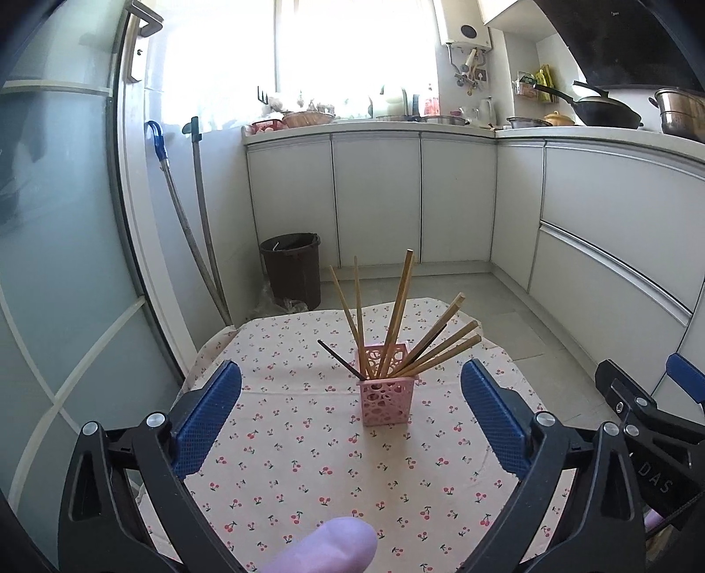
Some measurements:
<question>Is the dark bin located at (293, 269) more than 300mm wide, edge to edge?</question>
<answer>No.</answer>
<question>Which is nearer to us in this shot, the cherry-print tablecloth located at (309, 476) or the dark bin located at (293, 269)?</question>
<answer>The cherry-print tablecloth.</answer>
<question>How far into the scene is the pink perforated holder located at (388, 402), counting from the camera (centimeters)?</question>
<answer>33.4cm.</answer>
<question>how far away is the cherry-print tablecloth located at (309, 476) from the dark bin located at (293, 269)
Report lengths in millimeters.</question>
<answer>841mm.</answer>
